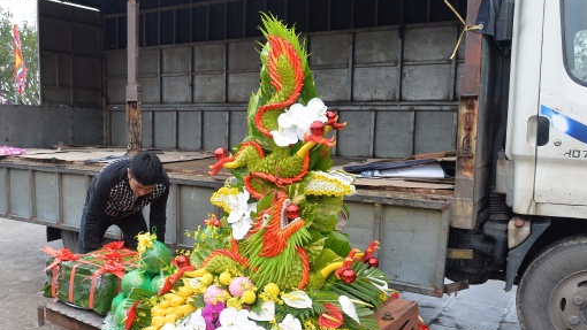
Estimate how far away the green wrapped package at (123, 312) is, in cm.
298.0
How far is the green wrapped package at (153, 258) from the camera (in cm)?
314.6
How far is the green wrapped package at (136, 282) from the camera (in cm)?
308.4
